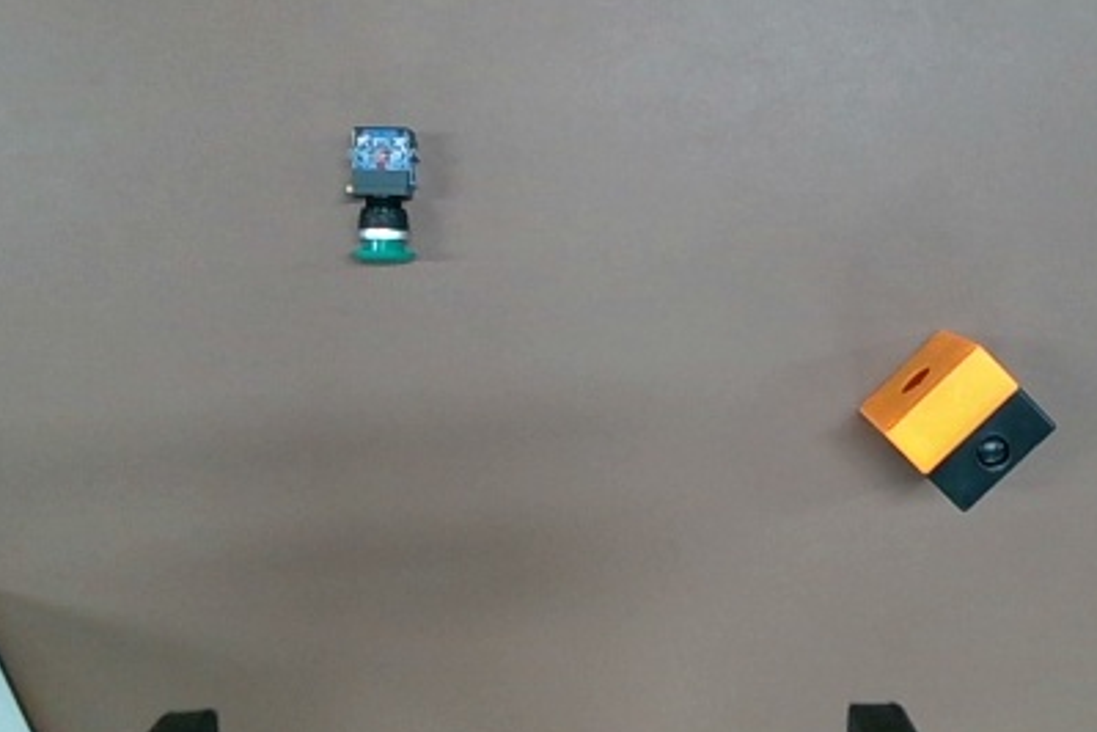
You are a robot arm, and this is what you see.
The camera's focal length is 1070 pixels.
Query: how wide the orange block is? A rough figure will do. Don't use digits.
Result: Seven centimetres.
